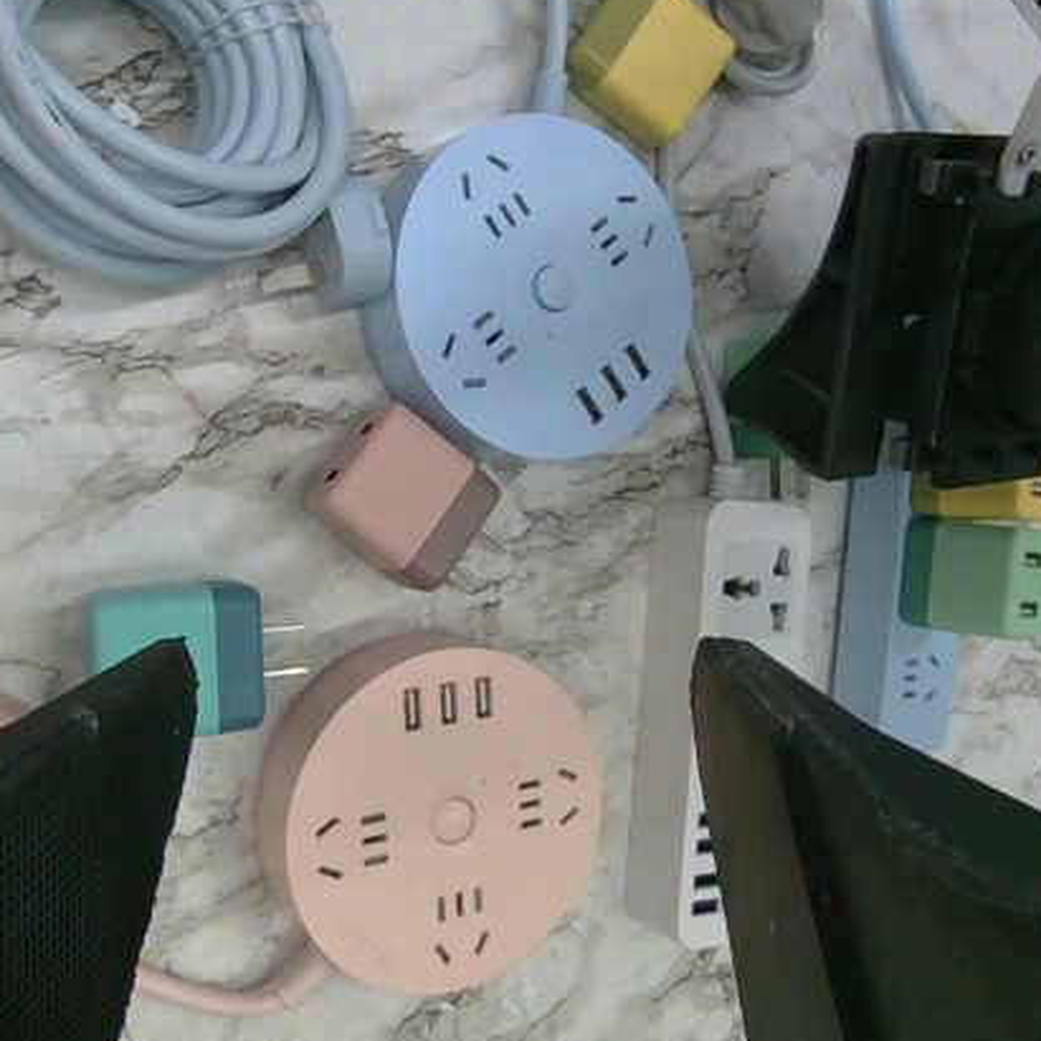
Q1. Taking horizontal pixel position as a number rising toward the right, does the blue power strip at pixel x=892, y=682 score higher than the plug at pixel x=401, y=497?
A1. Yes.

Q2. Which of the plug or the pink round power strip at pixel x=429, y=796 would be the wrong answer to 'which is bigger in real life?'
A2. The plug.

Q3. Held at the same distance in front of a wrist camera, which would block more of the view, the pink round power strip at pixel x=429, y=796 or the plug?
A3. The pink round power strip.

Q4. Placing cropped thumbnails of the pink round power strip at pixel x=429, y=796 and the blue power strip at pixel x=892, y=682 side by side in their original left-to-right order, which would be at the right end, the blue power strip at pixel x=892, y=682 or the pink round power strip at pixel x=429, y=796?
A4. The blue power strip.

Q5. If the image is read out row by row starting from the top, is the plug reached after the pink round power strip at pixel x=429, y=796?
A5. No.

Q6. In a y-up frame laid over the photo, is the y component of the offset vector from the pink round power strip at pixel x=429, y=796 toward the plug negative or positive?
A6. Positive.

